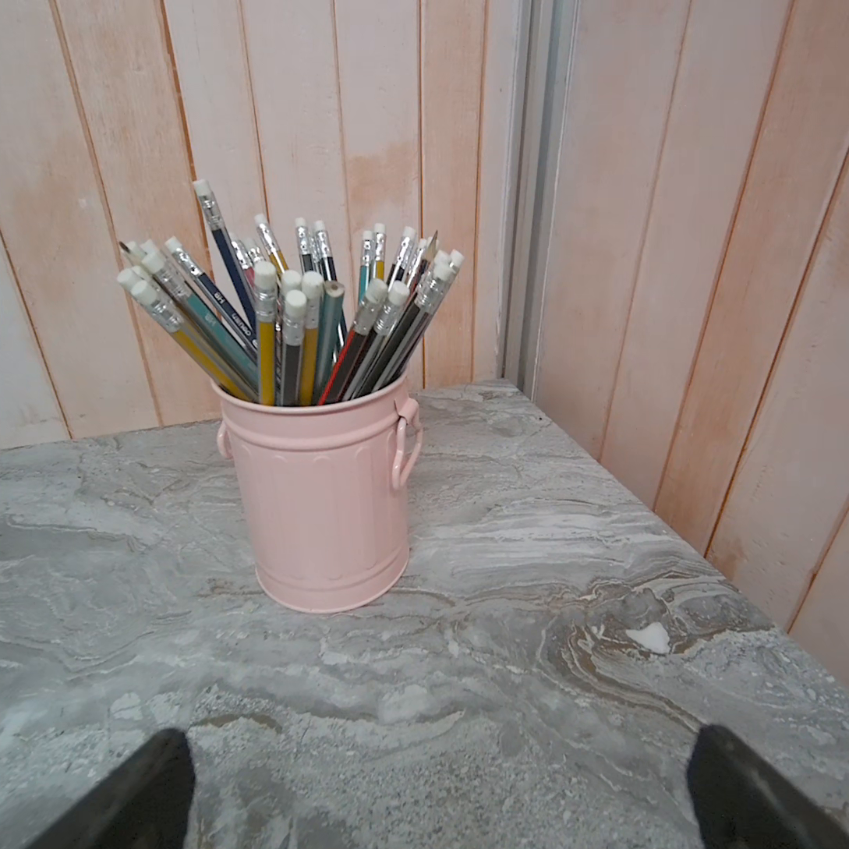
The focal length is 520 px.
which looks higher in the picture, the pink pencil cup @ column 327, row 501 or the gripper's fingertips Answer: the pink pencil cup @ column 327, row 501
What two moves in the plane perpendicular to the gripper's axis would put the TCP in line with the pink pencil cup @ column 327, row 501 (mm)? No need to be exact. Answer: left: 57, down: 36
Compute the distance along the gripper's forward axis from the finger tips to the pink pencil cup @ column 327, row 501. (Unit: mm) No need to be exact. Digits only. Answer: 148
